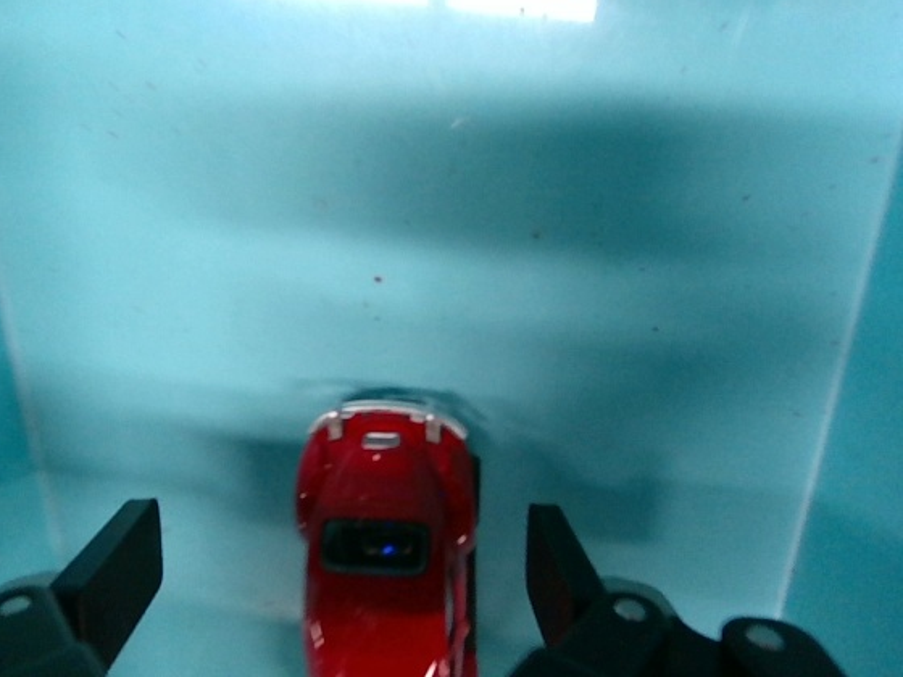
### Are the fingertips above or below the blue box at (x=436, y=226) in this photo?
below

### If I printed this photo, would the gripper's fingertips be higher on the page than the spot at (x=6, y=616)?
yes

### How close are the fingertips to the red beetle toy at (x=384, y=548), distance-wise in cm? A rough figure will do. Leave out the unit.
3

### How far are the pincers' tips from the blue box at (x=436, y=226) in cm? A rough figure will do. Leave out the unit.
8

